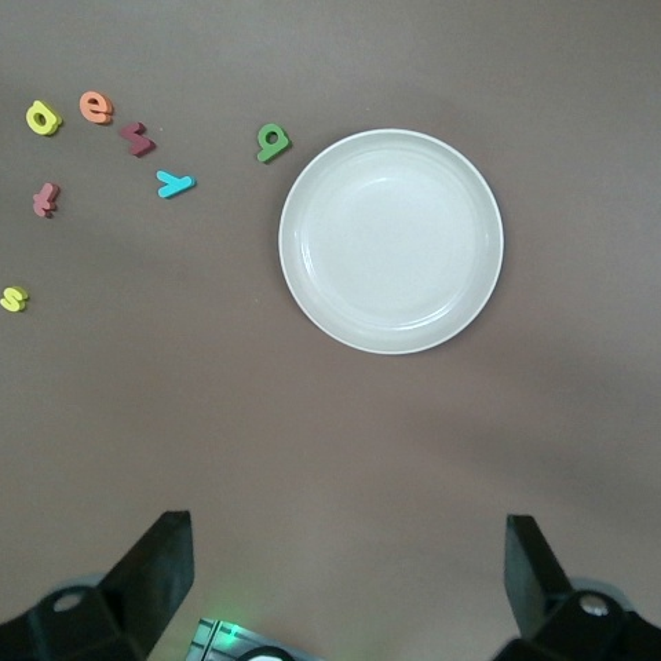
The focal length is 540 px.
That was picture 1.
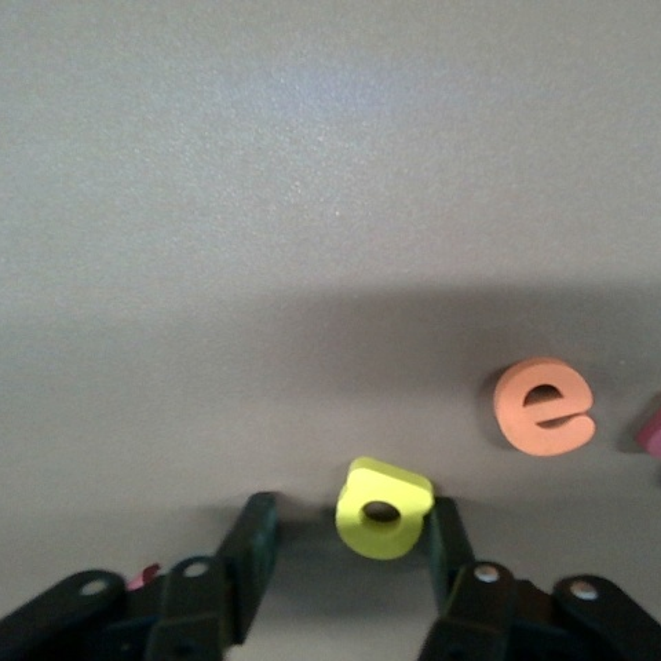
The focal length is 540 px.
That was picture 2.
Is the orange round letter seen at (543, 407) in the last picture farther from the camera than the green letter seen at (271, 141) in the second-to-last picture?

no

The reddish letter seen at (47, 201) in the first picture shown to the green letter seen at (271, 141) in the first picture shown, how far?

224 mm

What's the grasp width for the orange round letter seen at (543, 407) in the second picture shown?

26 mm

